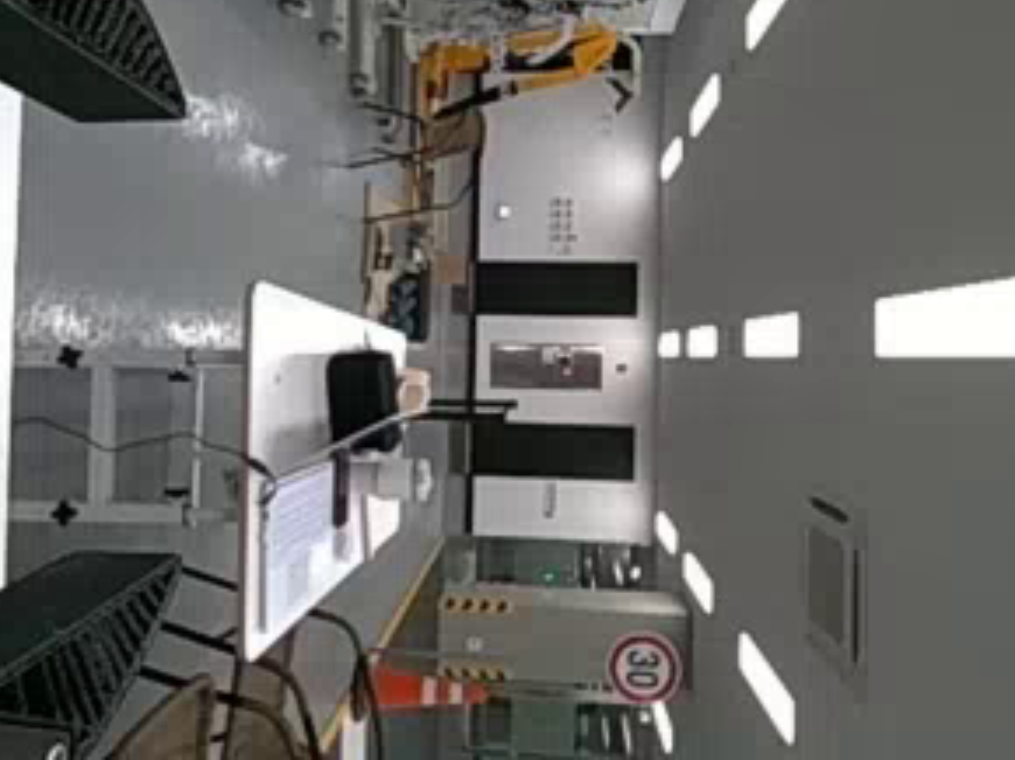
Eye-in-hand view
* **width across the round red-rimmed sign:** 0.43 m
